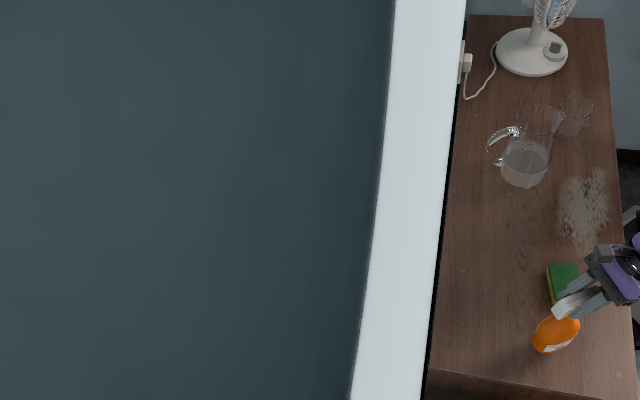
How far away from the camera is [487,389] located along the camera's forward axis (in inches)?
48.50

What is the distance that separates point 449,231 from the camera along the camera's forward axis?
1333mm

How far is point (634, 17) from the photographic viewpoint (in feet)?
5.670

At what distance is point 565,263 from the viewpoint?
121.3 centimetres

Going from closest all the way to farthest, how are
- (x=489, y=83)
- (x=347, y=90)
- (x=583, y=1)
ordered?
(x=347, y=90) < (x=489, y=83) < (x=583, y=1)

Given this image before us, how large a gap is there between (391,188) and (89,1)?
0.768 ft

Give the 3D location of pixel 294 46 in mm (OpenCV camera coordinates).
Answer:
(-24, -145, 496)

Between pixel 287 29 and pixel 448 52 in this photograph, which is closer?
pixel 448 52

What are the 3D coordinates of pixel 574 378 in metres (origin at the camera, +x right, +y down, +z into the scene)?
(0.535, 0.375, 1.105)

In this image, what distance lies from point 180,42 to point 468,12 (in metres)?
1.761

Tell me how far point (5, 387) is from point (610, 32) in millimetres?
2045

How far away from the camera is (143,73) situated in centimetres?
26.3

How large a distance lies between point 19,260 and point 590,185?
141.0cm

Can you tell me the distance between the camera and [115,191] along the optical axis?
0.252m

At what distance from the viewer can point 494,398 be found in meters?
1.283

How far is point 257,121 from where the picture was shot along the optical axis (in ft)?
1.392

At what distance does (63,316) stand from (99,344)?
3.4cm

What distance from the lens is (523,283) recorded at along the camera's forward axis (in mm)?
1233

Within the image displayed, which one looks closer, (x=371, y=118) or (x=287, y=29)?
(x=287, y=29)

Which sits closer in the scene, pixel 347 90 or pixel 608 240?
pixel 347 90

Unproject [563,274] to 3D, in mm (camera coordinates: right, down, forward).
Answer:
(555, 170, 1199)

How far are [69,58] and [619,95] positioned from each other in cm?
220.9

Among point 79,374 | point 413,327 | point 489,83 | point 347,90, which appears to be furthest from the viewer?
point 489,83
